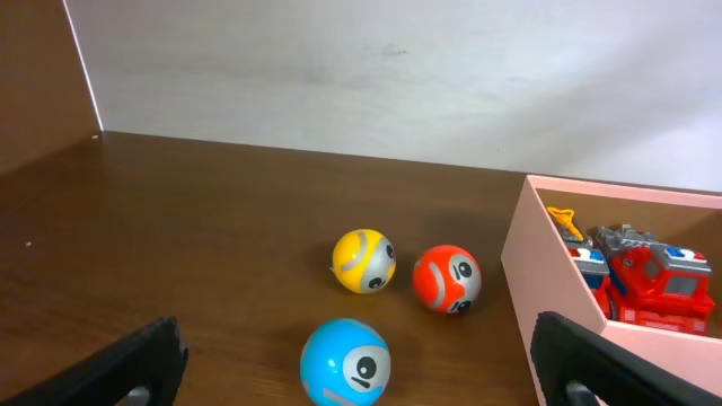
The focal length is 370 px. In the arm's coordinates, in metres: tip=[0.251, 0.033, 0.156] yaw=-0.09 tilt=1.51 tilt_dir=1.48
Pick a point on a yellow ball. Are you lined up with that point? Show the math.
Yellow ball: pixel (364, 255)
Where the gripper would land if lowered straight down: below the image
Offset right in the image ≈ 0.009 m
Offset up in the image ≈ 0.189 m
Image right, in the arm's axes = (cos(yaw), sin(yaw)) = (cos(-0.09), sin(-0.09)) = (0.996, -0.090)
Image up, in the arm's axes = (-sin(yaw), cos(yaw)) = (0.090, 0.996)
Move = offset right · image right + offset up · image up = 0.009 · (0.996, -0.090) + 0.189 · (0.090, 0.996) = (0.026, 0.187) m
New position = tip + move = (0.251, 0.033) + (0.026, 0.187) = (0.277, 0.220) m
Distance to move = √(0.026² + 0.187²) = 0.189 m
Lined up (within 0.02 m)? 0.189 ≥ 0.02, so no
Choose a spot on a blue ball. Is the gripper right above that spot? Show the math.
Blue ball: pixel (344, 355)
Where the gripper would land if lowered straight down: below the image
Offset right in the image ≈ -0.003 m
Offset up in the image ≈ 0.079 m
Image right, in the arm's axes = (cos(yaw), sin(yaw)) = (cos(-0.09), sin(-0.09)) = (0.996, -0.090)
Image up, in the arm's axes = (-sin(yaw), cos(yaw)) = (0.090, 0.996)
Move = offset right · image right + offset up · image up = -0.003 · (0.996, -0.090) + 0.079 · (0.090, 0.996) = (0.004, 0.079) m
New position = tip + move = (0.251, 0.033) + (0.004, 0.079) = (0.255, 0.112) m
Distance to move = √(0.004² + 0.079²) = 0.079 m
Lined up (within 0.02 m)? 0.079 ≥ 0.02, so no
